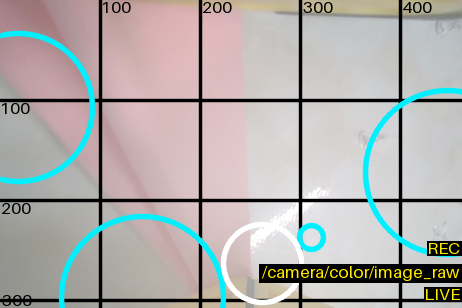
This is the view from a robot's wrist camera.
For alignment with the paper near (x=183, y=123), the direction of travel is left.
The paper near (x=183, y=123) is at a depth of 82 mm.
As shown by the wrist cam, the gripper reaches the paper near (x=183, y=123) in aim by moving up.
